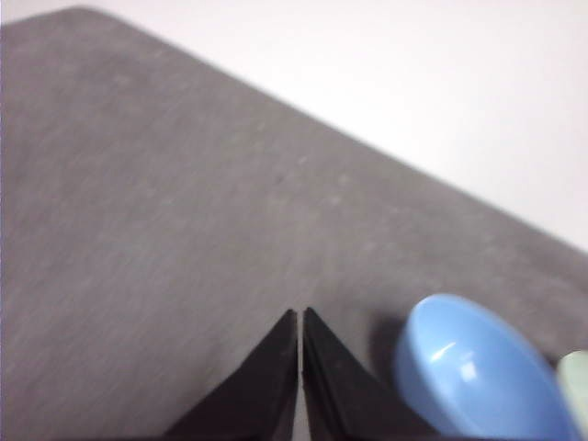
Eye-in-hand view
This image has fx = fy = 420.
<question>Is the blue bowl seen at (473, 371) on the gripper's right or left side? Reply in plain English.</question>
<answer>To grasp the blue bowl seen at (473, 371), the jaws have to slide right.</answer>
<question>If the end effector travels 80 millimeters straight along where it's pointed, does it stop short of the blue bowl seen at (473, 371)? Yes or no?</question>
<answer>yes</answer>
<question>how far is the blue bowl seen at (473, 371) off the gripper line vertically in the hand cam
Reply in plain English.</question>
<answer>According to the wrist camera, the blue bowl seen at (473, 371) sits relative to the claw's center line at 168 millimeters down.</answer>
